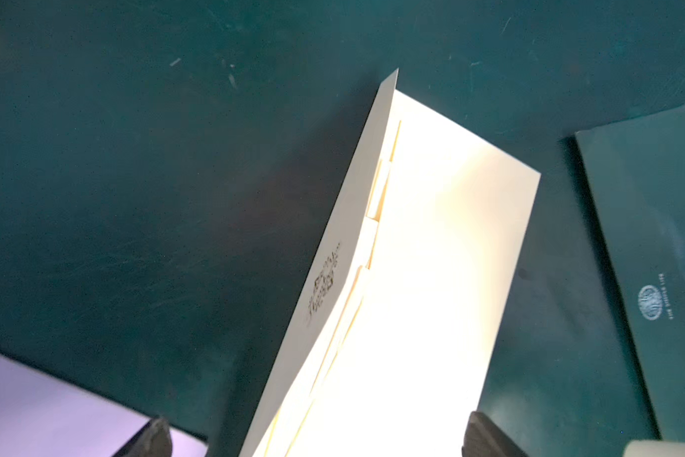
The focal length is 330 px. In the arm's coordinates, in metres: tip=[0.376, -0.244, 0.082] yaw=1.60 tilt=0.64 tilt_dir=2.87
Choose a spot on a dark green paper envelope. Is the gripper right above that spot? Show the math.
Dark green paper envelope: pixel (673, 241)
Going straight down, the gripper lands at: (292, 364)
Error right in the picture ≈ 0.260 m
Error up in the picture ≈ 0.055 m
Picture right, in the arm's axes = (cos(yaw), sin(yaw)) = (cos(1.60), sin(1.60)) = (-0.029, 1.000)
Picture up, in the arm's axes = (-sin(yaw), cos(yaw)) = (-1.000, -0.029)
Move = error right × picture right + error up × picture up = 0.260 × (-0.029, 1.000) + 0.055 × (-1.000, -0.029) = (-0.063, 0.258) m
Target = tip + move = (0.376, -0.244) + (-0.063, 0.258) = (0.313, 0.014) m
Distance to move = √((-0.063)² + 0.258²) = 0.266 m
Lined up (within 0.02 m)? 0.266 ≥ 0.02, so no
